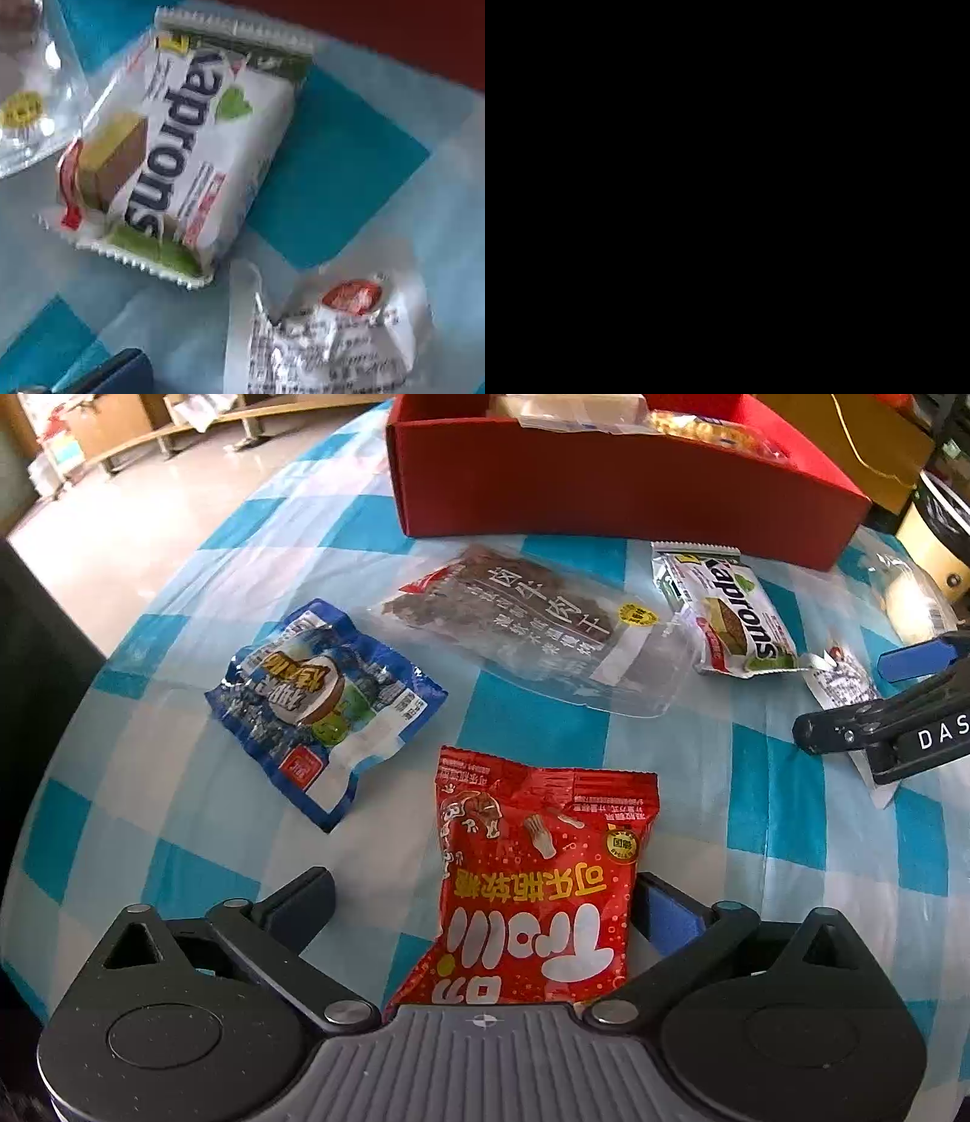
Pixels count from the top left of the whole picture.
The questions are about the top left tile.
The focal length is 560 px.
What's the depth to the crumpled white wrapper @ x=330, y=387? I need it in centimetres. Leave out the unit.

14.4

Estimate how far from the lens pixel x=80, y=20 is. I need it in centimetres. Leave out the unit.

21.2

How far away does pixel x=453, y=170 sit from the point where this was shot? I need it in centimetres. Leave out the unit.

16.4

I'm wondering how far pixel x=155, y=102 is from the crumpled white wrapper @ x=330, y=387. I need it in centimetres. Leave out the unit.

9.8

closer one? pixel x=206, y=289 / pixel x=118, y=369

pixel x=118, y=369

How much is the distance from pixel x=188, y=153 to pixel x=415, y=350? I need it in centimetres. Leave out the unit.

8.5

What depth would a depth sensor at the camera report for pixel x=155, y=102? I need it in centimetres. Leave out the unit.

16.8

Pixel x=188, y=153 is how far from the camera? I need it in centimetres. Leave out the unit.

16.0

